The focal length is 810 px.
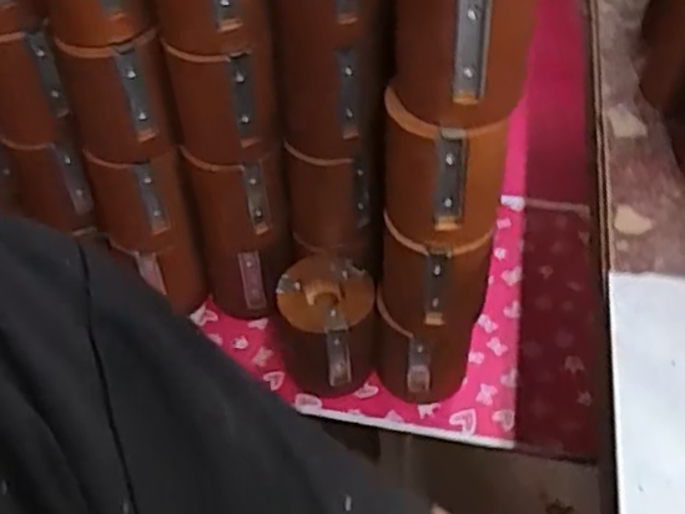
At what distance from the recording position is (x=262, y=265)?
2.294 feet

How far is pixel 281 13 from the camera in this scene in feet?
1.700

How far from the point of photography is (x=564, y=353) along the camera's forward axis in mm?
736

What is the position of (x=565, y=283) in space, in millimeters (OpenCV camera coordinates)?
(209, 23, 781)

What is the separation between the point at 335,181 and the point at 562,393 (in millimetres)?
262

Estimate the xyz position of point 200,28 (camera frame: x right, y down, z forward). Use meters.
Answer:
(-0.095, -0.153, 0.523)

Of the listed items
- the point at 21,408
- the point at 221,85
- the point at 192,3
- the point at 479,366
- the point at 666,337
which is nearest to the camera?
the point at 21,408

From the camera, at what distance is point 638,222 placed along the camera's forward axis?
519 millimetres

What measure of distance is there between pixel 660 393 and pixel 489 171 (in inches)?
6.50

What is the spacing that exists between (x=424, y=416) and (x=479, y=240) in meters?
0.209

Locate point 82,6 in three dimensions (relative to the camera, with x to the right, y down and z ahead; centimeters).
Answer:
(-18.0, -17.4, 53.9)

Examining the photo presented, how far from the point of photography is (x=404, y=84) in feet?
1.580

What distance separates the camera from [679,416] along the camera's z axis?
41.6cm

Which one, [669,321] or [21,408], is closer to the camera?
[21,408]

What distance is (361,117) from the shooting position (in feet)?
1.952

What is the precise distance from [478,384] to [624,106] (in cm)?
26.8

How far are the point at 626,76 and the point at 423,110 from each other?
0.231 m

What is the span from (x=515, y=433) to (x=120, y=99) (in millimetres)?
416

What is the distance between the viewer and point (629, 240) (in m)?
0.511

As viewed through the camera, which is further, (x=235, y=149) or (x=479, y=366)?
(x=479, y=366)

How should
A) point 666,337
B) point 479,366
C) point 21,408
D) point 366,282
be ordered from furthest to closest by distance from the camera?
point 479,366
point 366,282
point 666,337
point 21,408

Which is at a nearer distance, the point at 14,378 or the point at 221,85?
the point at 14,378

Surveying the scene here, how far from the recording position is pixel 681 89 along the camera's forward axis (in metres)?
0.572
